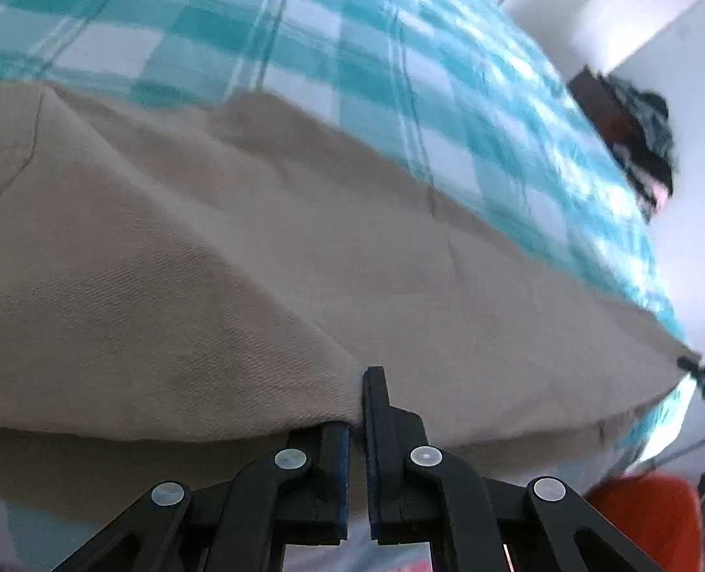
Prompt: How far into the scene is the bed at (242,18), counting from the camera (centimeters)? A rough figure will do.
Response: 32 centimetres

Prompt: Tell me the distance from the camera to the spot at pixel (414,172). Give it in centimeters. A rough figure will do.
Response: 35 centimetres

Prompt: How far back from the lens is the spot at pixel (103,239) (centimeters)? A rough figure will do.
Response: 14 centimetres

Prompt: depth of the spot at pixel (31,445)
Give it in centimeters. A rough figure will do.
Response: 11 centimetres

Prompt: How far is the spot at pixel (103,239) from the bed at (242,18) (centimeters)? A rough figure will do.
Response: 31 centimetres

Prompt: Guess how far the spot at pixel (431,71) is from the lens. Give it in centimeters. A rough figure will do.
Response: 47 centimetres

